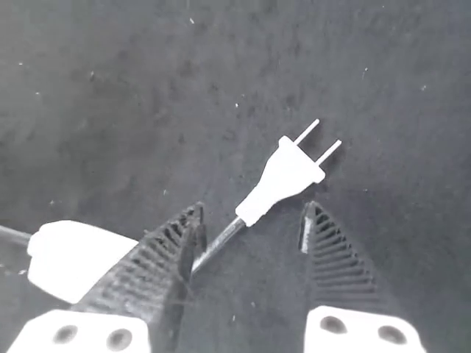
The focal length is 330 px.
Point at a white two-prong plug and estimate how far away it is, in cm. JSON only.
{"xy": [286, 177], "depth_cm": 14.8}
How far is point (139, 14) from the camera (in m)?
0.161
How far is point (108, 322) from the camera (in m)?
0.075
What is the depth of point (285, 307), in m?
0.153
